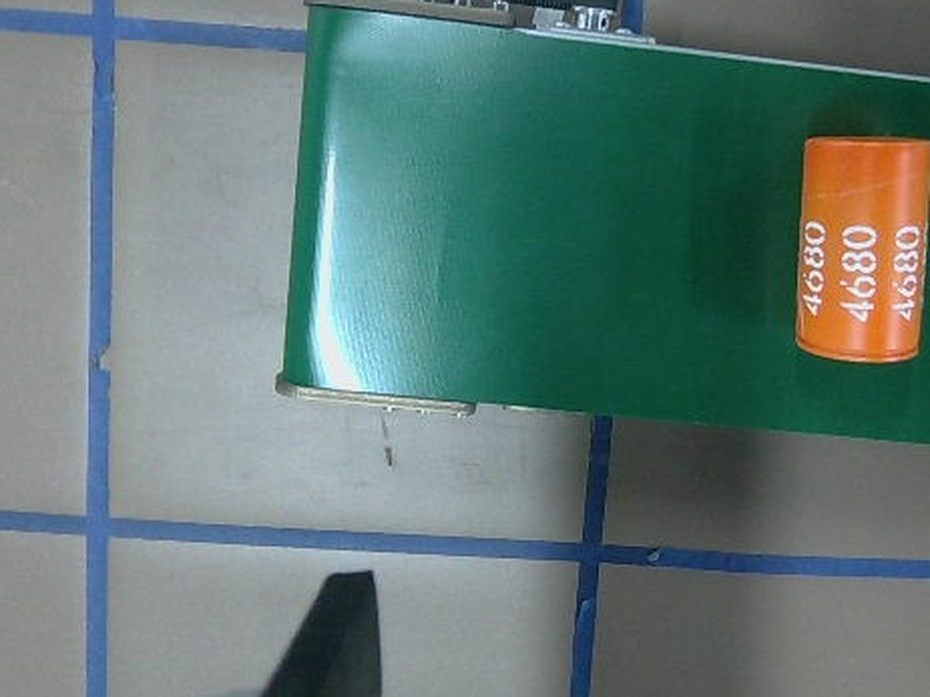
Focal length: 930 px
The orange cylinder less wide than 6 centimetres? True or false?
true

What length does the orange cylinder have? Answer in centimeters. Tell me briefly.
Looks like 7.7 centimetres.

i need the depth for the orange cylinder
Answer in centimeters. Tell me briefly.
32.2 centimetres or so.

